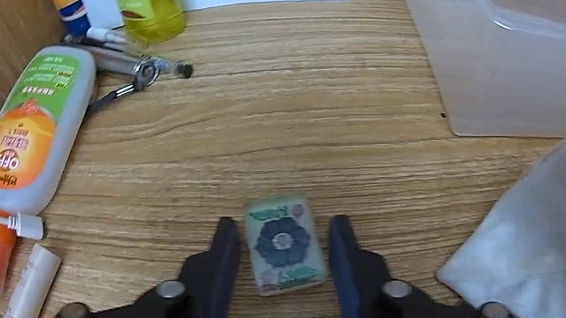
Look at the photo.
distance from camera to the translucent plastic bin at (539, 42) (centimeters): 9.9
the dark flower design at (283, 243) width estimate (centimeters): 1.9
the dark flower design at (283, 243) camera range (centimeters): 11.8
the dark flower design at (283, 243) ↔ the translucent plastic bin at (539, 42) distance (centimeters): 12.8
